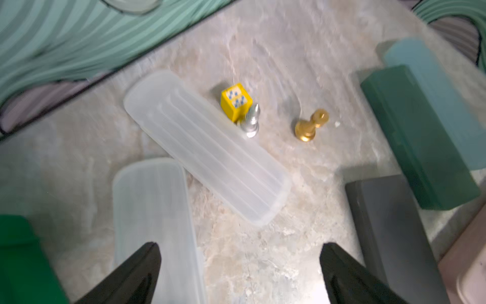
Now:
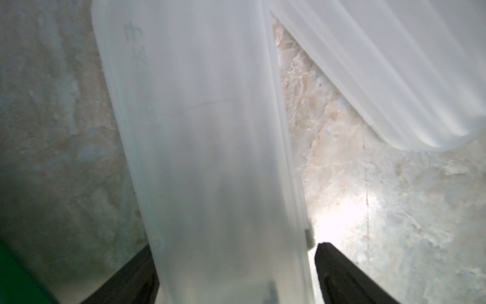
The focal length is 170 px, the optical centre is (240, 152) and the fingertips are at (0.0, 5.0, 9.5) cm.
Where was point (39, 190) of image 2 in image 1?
[62, 269]
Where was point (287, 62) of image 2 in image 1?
[198, 189]
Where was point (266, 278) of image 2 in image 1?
out of view
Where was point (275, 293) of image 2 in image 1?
out of view
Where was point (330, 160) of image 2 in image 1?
[223, 234]
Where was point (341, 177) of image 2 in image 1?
[230, 242]
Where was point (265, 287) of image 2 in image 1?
out of view
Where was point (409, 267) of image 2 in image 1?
[278, 295]
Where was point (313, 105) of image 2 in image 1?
[212, 207]
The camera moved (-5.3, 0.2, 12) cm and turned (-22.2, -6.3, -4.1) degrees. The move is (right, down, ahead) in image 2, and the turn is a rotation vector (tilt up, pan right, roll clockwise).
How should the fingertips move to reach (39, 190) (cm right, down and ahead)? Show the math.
Same point in image 1: (62, 269)
Lens distortion: small
With the camera's turn undone = (62, 269) rotated by (22.2, 6.3, 4.1) degrees = (114, 174)
Disparity in x = 114 - 39 = 75 px
Pixels from centre = 114 - 240 = -126 px
Depth = (focal length × move right - pixels from centre × move ahead) / disparity = (170 × (-5.3) - (-126) × 12) / 75 = (-901 - (-1512)) / 75 = 611 / 75 = 8.1 cm
Right of the camera = (x - centre x) × depth / focal length = (39 - 240) × 8.1 / 170 = -9.6 cm
Down from the camera = (y - centre y) × depth / focal length = (190 - 152) × 8.1 / 170 = 1.8 cm
Offset = (right, down, depth) - fingertips = (-9.6, 1.8, 8.1) - (0.0, 5.0, 9.5) = (-9.6, -3.2, -1.4) cm
If I closed now, would that point be between the fingertips? no
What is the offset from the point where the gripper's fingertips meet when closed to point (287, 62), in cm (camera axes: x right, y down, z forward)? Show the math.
Same point in image 1: (198, 189)
Lens distortion: small
With the camera's turn undone = (198, 189) rotated by (22.2, 6.3, 4.1) degrees = (218, 120)
Disparity in x = 218 - 287 = -69 px
Pixels from centre = 218 - 240 = -22 px
Depth = (focal length × move right - pixels from centre × move ahead) / disparity = (170 × (-5.3) - (-22) × 12) / (-69) = (-901 - (-264)) / (-69) = -637 / (-69) = 9.2 cm
Right of the camera ≈ 2.5 cm
Down from the camera ≈ -4.6 cm
Offset = (right, down, depth) - fingertips = (2.5, -4.6, 9.2) - (0.0, 5.0, 9.5) = (2.5, -9.6, -0.3) cm
If I closed now, would that point be between the fingertips? no
